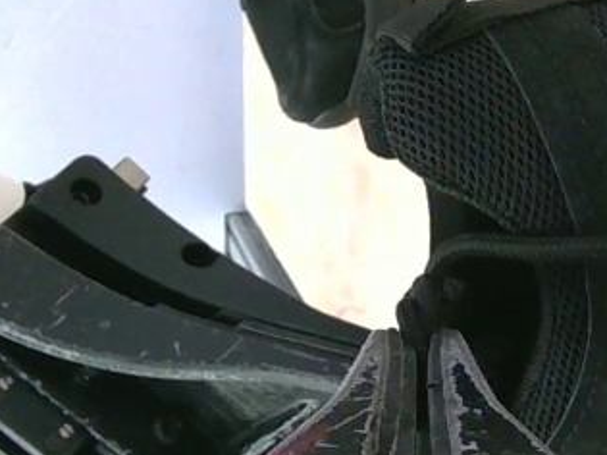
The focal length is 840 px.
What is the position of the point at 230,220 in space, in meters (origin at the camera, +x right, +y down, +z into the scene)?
(-0.068, -0.007, 0.852)

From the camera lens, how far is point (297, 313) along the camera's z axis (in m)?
0.190

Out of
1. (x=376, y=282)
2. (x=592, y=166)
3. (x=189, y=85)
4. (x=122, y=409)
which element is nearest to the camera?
(x=592, y=166)

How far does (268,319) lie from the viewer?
0.191m

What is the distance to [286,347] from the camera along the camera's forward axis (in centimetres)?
18.2

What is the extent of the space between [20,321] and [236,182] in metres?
0.655

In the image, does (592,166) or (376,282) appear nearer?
(592,166)

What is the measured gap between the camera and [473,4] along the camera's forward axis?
144 millimetres

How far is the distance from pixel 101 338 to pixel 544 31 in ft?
0.383

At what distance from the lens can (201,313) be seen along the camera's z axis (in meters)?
0.200

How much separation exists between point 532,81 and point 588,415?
5.6 centimetres

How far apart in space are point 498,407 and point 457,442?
0.045 feet

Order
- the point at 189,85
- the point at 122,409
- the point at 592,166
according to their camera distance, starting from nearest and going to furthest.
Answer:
the point at 592,166 < the point at 122,409 < the point at 189,85

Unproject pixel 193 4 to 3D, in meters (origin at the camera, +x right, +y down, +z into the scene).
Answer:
(-0.093, -0.196, 0.759)

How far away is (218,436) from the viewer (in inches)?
7.97

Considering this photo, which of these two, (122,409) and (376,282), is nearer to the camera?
(122,409)

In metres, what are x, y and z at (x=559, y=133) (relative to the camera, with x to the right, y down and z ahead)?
(0.041, -0.015, 0.128)

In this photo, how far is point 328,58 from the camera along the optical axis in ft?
1.271

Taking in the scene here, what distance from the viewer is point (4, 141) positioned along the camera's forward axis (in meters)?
0.770

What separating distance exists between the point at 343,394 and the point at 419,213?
32.0 centimetres

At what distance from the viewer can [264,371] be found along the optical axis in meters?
0.179
